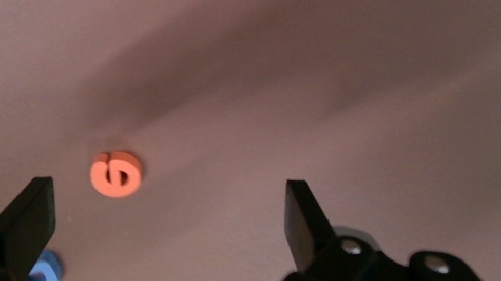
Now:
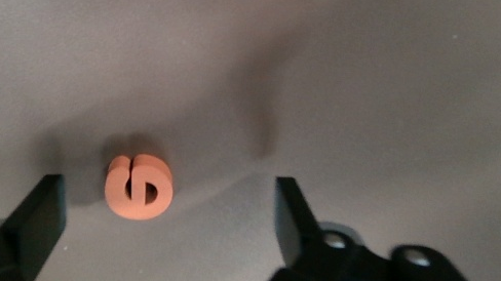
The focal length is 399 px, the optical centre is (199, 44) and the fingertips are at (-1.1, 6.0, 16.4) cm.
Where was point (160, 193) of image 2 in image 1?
[131, 177]
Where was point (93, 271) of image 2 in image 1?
[91, 233]
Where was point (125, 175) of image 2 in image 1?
[104, 167]
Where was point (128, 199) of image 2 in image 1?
[108, 183]
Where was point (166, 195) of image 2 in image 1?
[136, 179]
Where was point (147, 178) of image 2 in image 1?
[120, 168]
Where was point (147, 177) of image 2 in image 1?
[120, 168]
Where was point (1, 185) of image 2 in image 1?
[19, 178]
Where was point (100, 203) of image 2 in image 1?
[90, 186]
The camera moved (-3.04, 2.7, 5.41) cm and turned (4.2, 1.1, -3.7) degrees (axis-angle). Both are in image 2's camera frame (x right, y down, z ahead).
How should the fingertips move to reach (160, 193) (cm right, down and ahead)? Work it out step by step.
Match in image 1: (131, 177)
Lens distortion: small
Without the rotation = (131, 177) rotated by (-4.2, -1.1, 3.7) degrees = (111, 206)
Disparity in x = 111 - 160 = -49 px
Pixels from centre = 111 - 199 = -88 px
Depth = (focal length * move right - pixels from centre * move ahead) / disparity = (399 * (-3.04) - (-88) * 5.41) / (-49) = (-1212.96 - (-476.08)) / (-49) = -736.88 / (-49) = 15.0 cm
Right of the camera = (x - centre x) * depth / focal length = (160 - 199) * 15.0 / 399 = -1.5 cm
Down from the camera = (y - centre y) * depth / focal length = (193 - 44) * 15.0 / 399 = 5.6 cm
Offset = (right, down, depth) - fingertips = (-1.5, 5.6, 15.0) - (-1.1, 6.0, 16.4) = (-0.4, -0.4, -1.4) cm
If I closed now, would that point be between the fingertips? yes
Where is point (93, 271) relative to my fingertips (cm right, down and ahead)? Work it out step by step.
Match in image 1: (91, 233)
Lens distortion: small
Without the rotation = (91, 233) rotated by (-4.2, -1.1, 3.7) degrees = (65, 263)
Disparity in x = 65 - 93 = -28 px
Pixels from centre = 65 - 199 = -134 px
Depth = (focal length * move right - pixels from centre * move ahead) / disparity = (399 * (-3.04) - (-134) * 5.41) / (-28) = (-1212.96 - (-724.94)) / (-28) = -488.02 / (-28) = 17.4 cm
Right of the camera ≈ -4.6 cm
Down from the camera ≈ 10.1 cm
Offset = (right, down, depth) - fingertips = (-4.6, 10.1, 17.4) - (-1.1, 6.0, 16.4) = (-3.5, 4.1, 1.0) cm
If I closed now, would that point be between the fingertips? no
